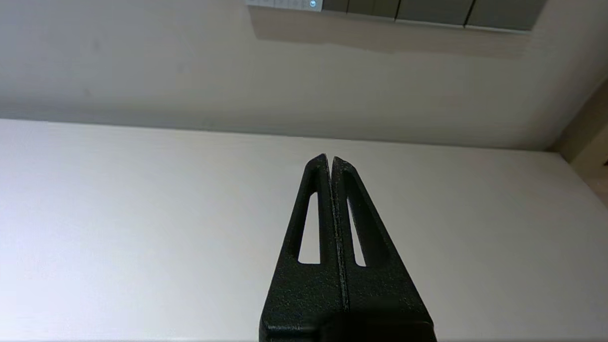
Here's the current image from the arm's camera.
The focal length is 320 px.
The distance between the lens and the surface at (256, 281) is 0.312 metres.
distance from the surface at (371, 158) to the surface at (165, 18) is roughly 0.314 metres
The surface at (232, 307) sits 0.291 metres from the camera.
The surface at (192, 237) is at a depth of 0.339 metres.
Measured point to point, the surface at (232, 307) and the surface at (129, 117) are 0.331 metres apart.
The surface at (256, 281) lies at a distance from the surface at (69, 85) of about 0.370 metres.
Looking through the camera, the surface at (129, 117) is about 0.471 metres away.
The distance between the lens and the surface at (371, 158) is 0.459 metres.
